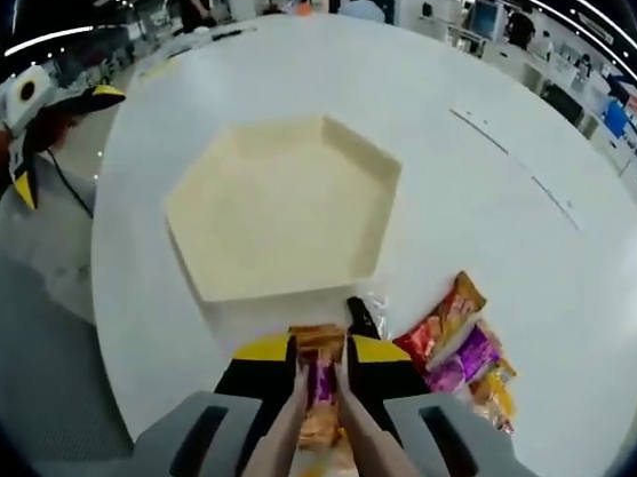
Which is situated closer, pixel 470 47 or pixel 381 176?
pixel 381 176

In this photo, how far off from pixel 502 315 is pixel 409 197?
0.148 meters

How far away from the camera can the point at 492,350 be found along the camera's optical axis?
134 millimetres

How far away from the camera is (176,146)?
0.968 ft

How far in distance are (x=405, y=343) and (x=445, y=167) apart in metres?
0.208

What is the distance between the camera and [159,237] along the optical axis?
21.6 cm

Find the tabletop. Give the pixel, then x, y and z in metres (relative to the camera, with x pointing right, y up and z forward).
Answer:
[511, 241], at (0.205, -0.005, 0.198)

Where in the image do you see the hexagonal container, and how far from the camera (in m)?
(277, 209), 0.220 m

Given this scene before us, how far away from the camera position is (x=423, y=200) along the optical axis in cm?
22.7

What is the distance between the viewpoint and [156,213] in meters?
0.233

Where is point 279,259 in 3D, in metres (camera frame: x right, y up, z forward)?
(-0.031, -0.017, 0.194)

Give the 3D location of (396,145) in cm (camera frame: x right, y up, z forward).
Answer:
(9.5, 11.3, 27.1)

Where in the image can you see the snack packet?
(318, 396)

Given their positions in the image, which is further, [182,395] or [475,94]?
[475,94]

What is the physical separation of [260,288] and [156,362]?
11.9 cm

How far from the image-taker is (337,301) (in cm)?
18.1

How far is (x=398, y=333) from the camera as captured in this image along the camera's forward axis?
0.165 metres

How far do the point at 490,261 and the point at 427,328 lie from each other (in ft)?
0.334

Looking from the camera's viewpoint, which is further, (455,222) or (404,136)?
(404,136)

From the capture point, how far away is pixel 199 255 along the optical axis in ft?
0.642
